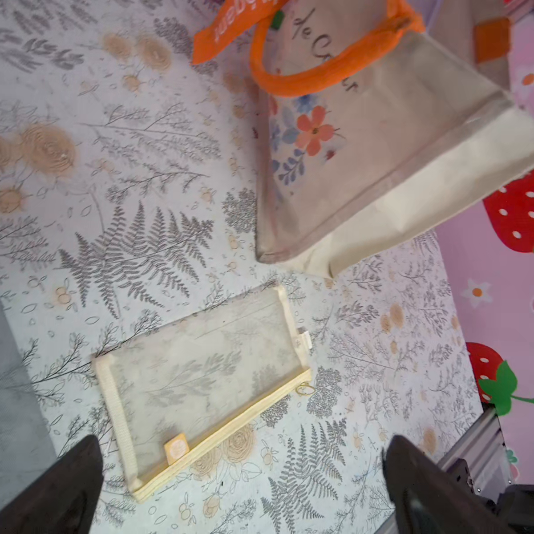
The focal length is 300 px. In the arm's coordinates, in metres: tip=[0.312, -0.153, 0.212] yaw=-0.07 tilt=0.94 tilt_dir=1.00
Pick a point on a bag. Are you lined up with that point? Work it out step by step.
Bag: at (396, 138)
Going straight down, the gripper lands at: (120, 406)
Offset right in the image ≈ 0.143 m
Offset up in the image ≈ 0.187 m
Image right, in the arm's axes = (cos(yaw), sin(yaw)) = (cos(-0.07), sin(-0.07)) = (0.998, -0.070)
Image up, in the arm's axes = (-sin(yaw), cos(yaw)) = (0.070, 0.998)
Move = offset right × image right + offset up × image up = 0.143 × (0.998, -0.070) + 0.187 × (0.070, 0.998) = (0.156, 0.177) m
Target = tip + move = (0.312, -0.153) + (0.156, 0.177) = (0.468, 0.024) m
Length of the move = √(0.156² + 0.177²) = 0.236 m
Lined up (within 0.02 m)? 0.236 ≥ 0.02, so no
